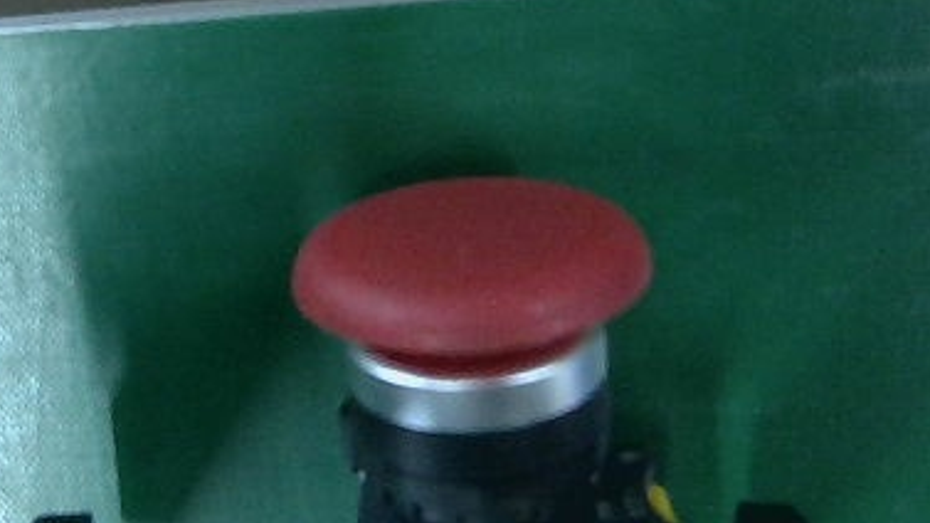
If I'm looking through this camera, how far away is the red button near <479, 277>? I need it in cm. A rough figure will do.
13 centimetres
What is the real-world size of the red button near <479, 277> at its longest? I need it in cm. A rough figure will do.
4 centimetres
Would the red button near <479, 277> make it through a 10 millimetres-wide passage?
Nope
